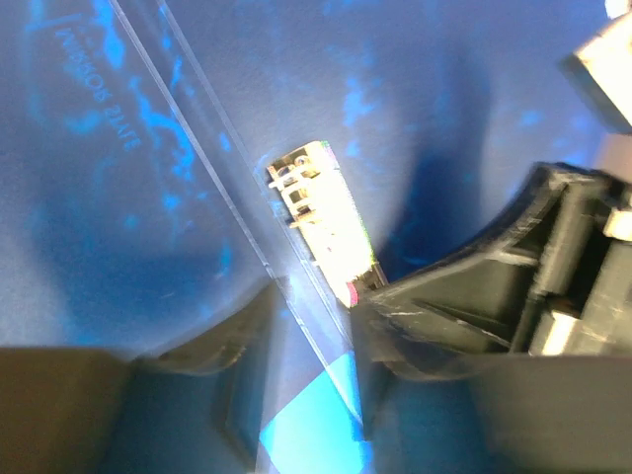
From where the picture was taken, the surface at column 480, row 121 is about 23 cm away.
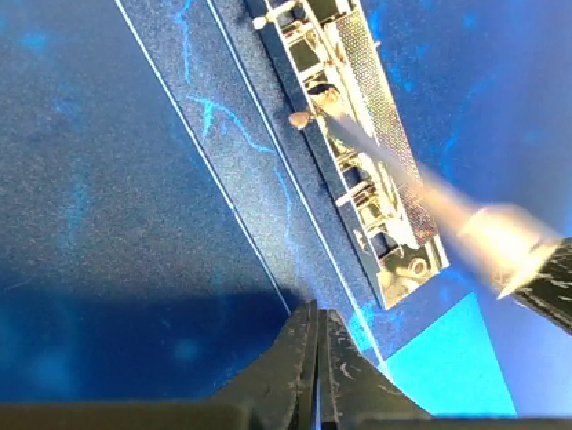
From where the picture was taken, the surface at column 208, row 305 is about 14 cm away.
